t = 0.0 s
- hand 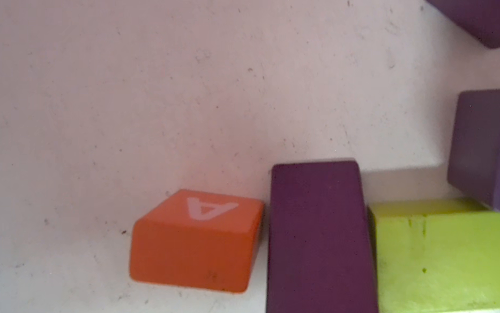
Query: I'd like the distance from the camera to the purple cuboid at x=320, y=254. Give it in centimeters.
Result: 9.9 cm.
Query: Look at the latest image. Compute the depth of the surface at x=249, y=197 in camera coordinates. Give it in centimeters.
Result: 12.3 cm.
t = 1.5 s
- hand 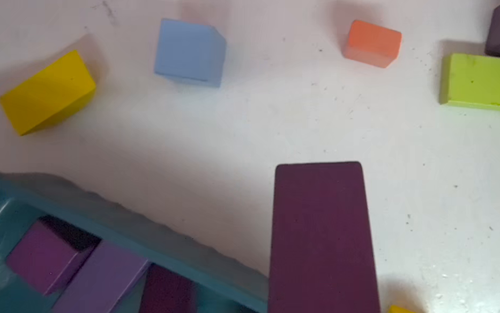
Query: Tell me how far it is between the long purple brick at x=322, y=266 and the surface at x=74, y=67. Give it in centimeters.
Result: 19.8 cm.
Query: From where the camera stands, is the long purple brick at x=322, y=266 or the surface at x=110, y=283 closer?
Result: The long purple brick at x=322, y=266.
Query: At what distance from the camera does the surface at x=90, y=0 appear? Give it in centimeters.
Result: 24.7 cm.
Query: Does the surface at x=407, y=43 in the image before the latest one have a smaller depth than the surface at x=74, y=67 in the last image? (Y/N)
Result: Y.
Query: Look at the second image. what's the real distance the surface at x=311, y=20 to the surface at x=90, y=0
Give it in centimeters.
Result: 14.0 cm.
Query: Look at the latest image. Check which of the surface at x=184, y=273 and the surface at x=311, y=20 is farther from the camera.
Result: The surface at x=311, y=20.
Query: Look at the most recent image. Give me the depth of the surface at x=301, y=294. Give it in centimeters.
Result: 9.6 cm.
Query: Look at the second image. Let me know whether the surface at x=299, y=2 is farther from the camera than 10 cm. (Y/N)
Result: Y.
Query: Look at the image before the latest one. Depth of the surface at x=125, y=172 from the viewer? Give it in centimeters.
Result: 12.8 cm.
